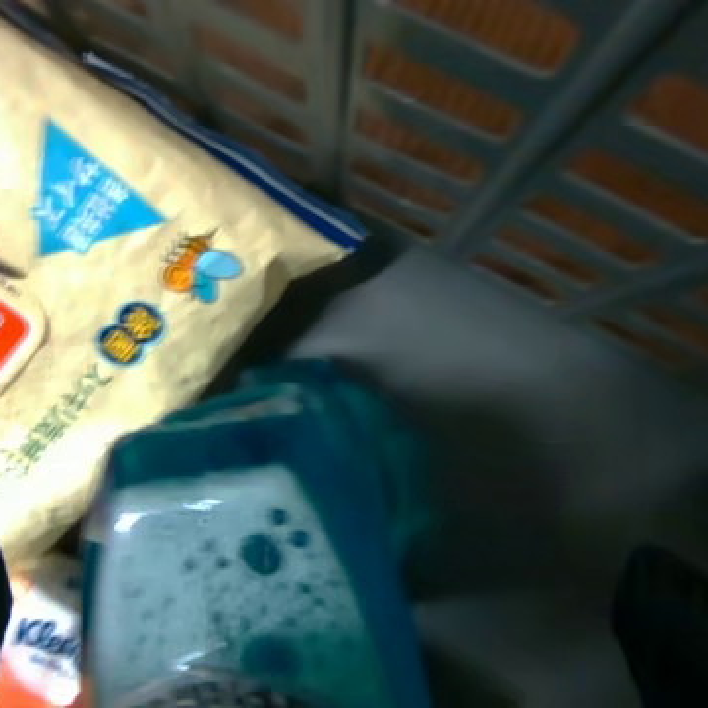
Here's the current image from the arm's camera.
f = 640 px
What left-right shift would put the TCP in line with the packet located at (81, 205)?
About 5.2 cm to the left, I think.
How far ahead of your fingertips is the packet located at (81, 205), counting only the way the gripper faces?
About 7.7 cm.
